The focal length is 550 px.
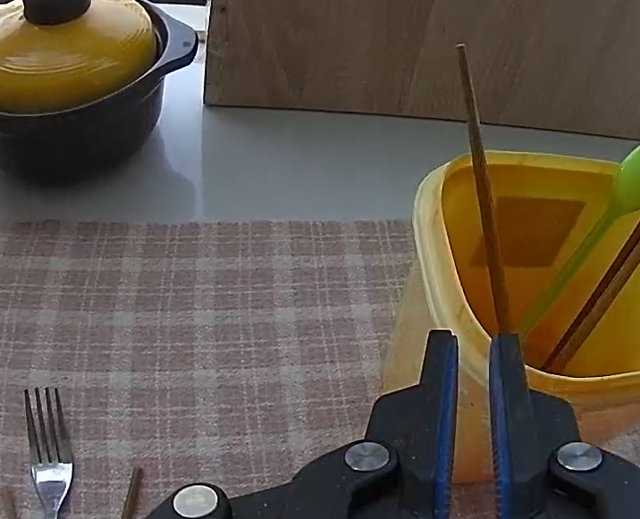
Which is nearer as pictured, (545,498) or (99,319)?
(545,498)

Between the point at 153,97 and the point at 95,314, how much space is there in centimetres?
15.3

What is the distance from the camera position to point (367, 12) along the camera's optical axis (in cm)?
40.0

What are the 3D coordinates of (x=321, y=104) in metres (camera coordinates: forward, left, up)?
(0.456, 0.002, 0.130)

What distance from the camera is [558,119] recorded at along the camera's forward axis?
1.620 ft

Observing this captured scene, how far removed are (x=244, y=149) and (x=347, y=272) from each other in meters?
0.135

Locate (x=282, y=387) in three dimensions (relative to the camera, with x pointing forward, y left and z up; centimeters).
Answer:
(29.9, 2.3, -7.0)

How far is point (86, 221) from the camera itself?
351 mm

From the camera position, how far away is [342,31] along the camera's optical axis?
0.410 metres

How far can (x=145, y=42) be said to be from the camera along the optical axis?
1.138 ft

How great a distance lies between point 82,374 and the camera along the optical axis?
0.283m

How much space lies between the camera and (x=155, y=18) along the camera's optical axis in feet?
1.265

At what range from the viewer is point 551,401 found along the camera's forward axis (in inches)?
3.59

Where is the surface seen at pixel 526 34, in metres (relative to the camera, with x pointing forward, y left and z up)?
(0.425, -0.172, 0.196)

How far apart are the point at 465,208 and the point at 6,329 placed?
0.882ft

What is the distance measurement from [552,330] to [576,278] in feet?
0.125

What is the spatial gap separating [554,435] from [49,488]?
10.02 inches

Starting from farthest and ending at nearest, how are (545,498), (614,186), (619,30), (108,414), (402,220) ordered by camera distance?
(619,30) → (402,220) → (108,414) → (614,186) → (545,498)

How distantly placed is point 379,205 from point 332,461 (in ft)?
1.077

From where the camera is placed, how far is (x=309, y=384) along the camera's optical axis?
0.989 ft

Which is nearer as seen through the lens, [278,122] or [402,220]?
[402,220]

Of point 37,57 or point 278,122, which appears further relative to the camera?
point 278,122

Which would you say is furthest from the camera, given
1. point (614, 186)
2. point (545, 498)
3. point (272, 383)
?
point (272, 383)
